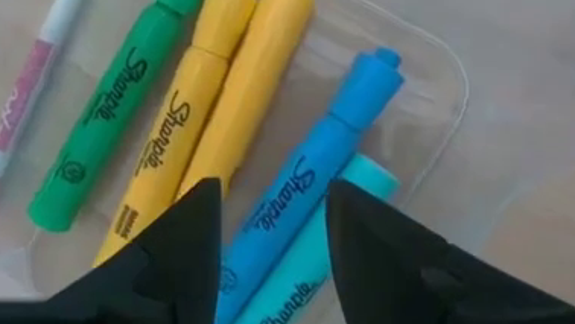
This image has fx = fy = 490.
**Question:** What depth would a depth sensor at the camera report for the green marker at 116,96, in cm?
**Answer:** 17.7 centimeters

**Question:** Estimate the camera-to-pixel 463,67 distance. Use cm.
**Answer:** 18.9 centimeters

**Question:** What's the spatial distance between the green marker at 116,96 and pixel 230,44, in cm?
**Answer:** 4.7 centimeters

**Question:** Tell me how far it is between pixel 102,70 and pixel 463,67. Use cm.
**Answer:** 14.2 centimeters

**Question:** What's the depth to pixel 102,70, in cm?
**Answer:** 19.7 centimeters

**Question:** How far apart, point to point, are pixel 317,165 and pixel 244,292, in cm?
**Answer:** 5.3 centimeters

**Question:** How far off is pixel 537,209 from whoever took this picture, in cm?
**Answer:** 19.1 centimeters

